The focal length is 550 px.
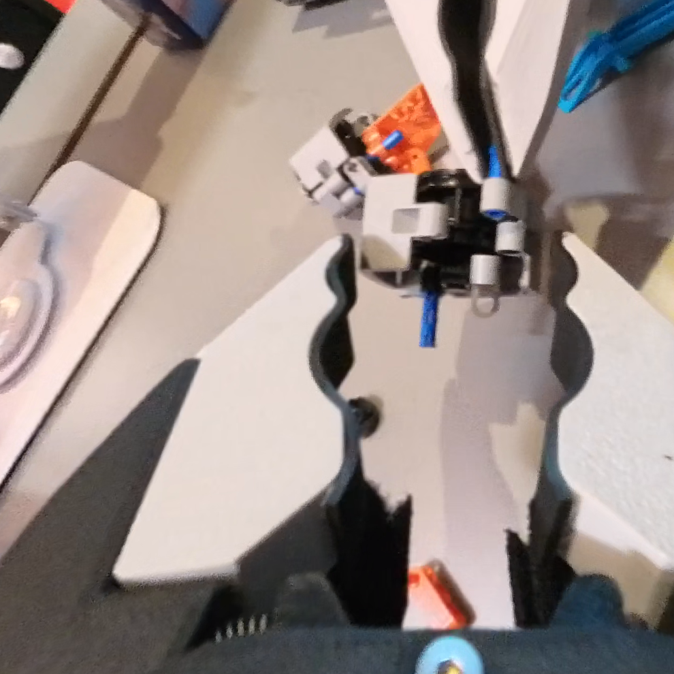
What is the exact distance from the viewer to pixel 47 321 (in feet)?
1.25

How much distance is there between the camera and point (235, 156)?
0.33 metres

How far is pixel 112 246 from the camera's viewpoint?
0.37 meters

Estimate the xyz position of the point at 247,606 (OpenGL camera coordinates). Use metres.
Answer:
(-0.009, -0.031, -0.071)

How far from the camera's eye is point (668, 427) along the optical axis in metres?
0.07

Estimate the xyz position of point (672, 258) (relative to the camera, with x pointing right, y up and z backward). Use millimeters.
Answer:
(111, 26, -160)

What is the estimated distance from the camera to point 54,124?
0.51m

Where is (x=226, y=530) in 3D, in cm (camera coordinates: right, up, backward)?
(-1.2, -2.2, -7.2)

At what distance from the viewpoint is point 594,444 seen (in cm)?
7.1

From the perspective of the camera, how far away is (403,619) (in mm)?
187

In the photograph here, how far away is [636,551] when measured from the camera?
0.194 feet

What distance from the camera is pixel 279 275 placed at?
0.908ft
